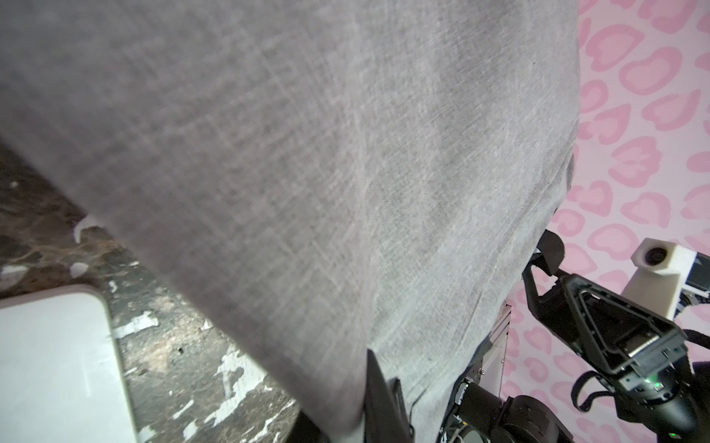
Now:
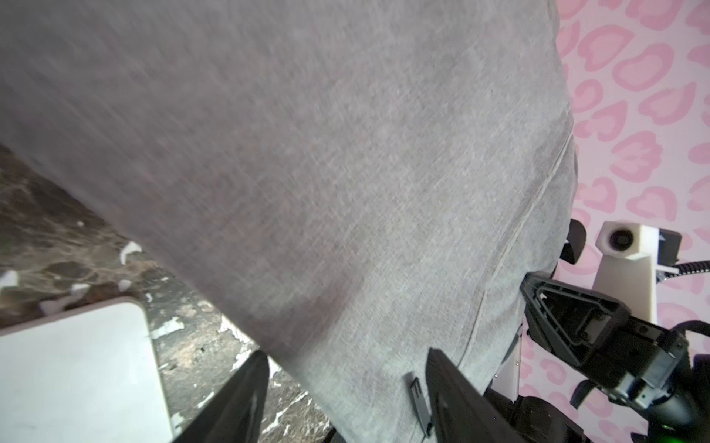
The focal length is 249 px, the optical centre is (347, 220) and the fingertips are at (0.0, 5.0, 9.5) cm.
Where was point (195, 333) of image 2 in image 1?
[172, 331]
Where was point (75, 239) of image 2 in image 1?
[6, 205]
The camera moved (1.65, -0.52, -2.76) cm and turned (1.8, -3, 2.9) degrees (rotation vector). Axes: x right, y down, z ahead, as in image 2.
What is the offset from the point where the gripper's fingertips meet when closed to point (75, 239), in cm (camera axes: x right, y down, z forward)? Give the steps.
Match in image 1: (6, 205)
Lens distortion: small
Without the rotation = (6, 205) rotated by (-1.8, 3, -2.9) degrees = (41, 229)
Parallax in x = 41 - 75 = -34 px
Pixels from centre = 41 - 347 = -306 px
Depth = (focal length · move right - pixels from centre · move ahead) / parallax = (249 · 1.65 - (-306) · (-2.76)) / (-34) = (410.85 - 844.56) / (-34) = -433.71 / (-34) = 12.8 cm
Right of the camera = (x - centre x) · depth / focal length = (75 - 347) · 12.8 / 249 = -14.0 cm
Down from the camera = (y - centre y) · depth / focal length = (239 - 220) · 12.8 / 249 = 1.0 cm
From the fingertips = (right, down, depth) - fingertips = (-14.0, 1.0, 12.8) - (0.0, 5.0, 9.5) = (-14.0, -4.0, 3.3) cm
Would the fingertips close on that exact spot? no
